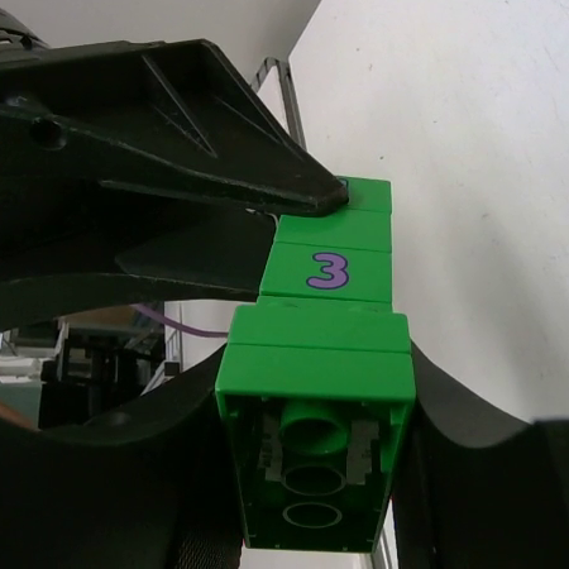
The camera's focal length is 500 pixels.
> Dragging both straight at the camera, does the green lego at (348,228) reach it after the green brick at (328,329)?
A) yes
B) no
A
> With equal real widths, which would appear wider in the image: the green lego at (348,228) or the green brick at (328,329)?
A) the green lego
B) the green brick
B
